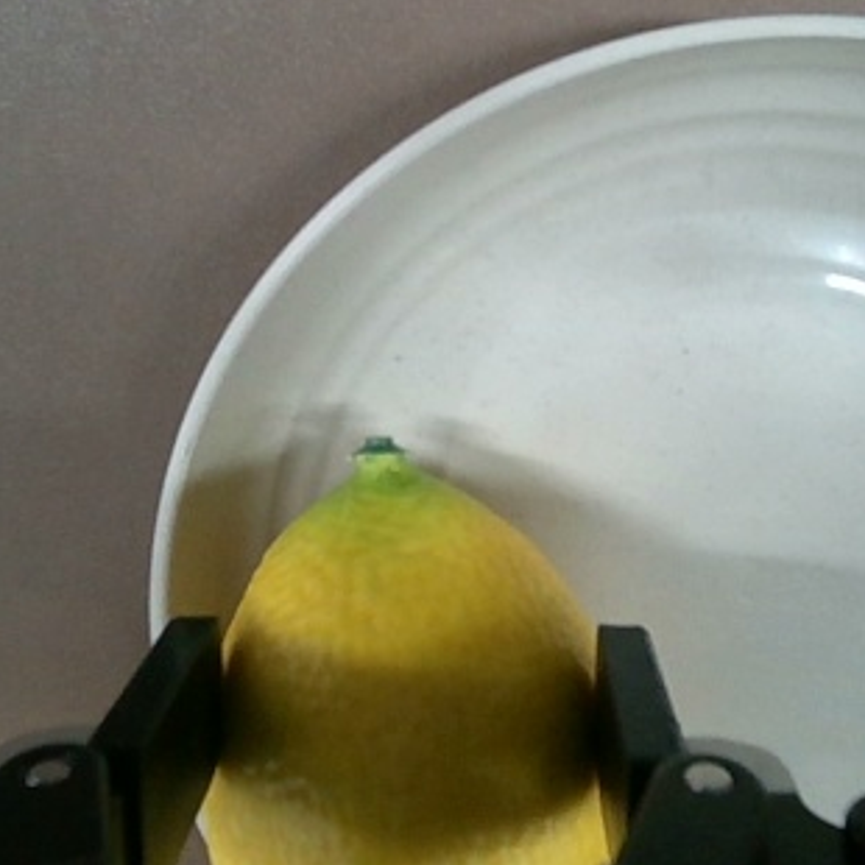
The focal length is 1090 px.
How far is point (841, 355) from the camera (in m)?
0.17
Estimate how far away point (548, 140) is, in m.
0.16
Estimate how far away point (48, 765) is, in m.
0.11
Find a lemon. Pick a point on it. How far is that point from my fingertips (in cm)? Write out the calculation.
Where the fingertips would meet: at (406, 708), depth ≈ 16.4 cm
Lemon: at (400, 805), depth ≈ 13.6 cm
Ahead = object depth - fingertip depth = 13.6 - 16.4 = -2.8 cm
Right of the fingertips ≈ 0.1 cm
Down from the fingertips ≈ 0.2 cm
Total distance = √(ahead² + right² + down²) = √((-2.8)² + 0.1² + 0.2²) = 2.8 cm
